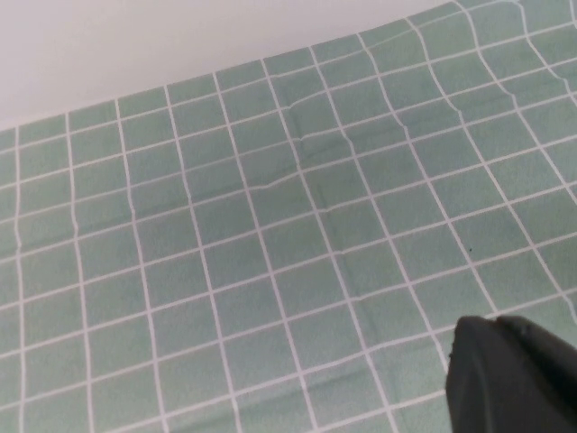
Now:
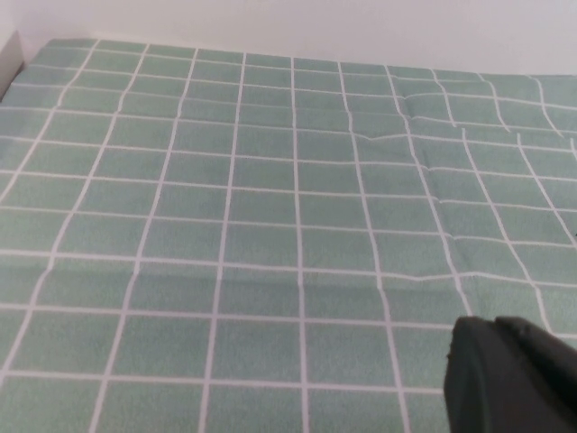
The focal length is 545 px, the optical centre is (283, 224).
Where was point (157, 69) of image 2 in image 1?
[37, 164]
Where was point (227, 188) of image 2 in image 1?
[147, 312]
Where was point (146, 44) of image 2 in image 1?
[15, 129]
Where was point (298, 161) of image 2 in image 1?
[204, 249]
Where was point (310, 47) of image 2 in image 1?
[179, 72]
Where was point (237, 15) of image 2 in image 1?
[92, 73]
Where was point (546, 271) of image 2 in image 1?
[444, 313]
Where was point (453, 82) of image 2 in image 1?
[331, 62]
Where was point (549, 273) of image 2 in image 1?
[447, 315]
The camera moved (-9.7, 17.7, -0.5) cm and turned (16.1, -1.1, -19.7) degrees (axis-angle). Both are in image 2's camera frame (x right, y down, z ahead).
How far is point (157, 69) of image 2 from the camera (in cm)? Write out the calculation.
Same point in image 1: (37, 164)
Lens distortion: small
Without the rotation = (37, 164) rotated by (-16.1, 1.1, 19.7) degrees = (60, 238)
Shift in y = 238 - 69 = 169 px
Pixels from centre = 238 - 224 = 14 px
Depth = (focal length × move down - pixels from centre × move ahead) / shift = (545 × 17.7 - 14 × (-0.5)) / 169 = (9646.5 - (-7)) / 169 = 9653.5 / 169 = 57.1 cm
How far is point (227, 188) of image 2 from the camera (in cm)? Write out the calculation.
Same point in image 1: (147, 312)
Lens distortion: small
Without the rotation = (147, 312) rotated by (-16.1, 1.1, 19.7) degrees = (97, 422)
Shift in y = 422 - 188 = 234 px
Pixels from centre = 422 - 224 = 198 px
Depth = (focal length × move down - pixels from centre × move ahead) / shift = (545 × 17.7 - 198 × (-0.5)) / 234 = (9646.5 - (-99)) / 234 = 9745.5 / 234 = 41.6 cm
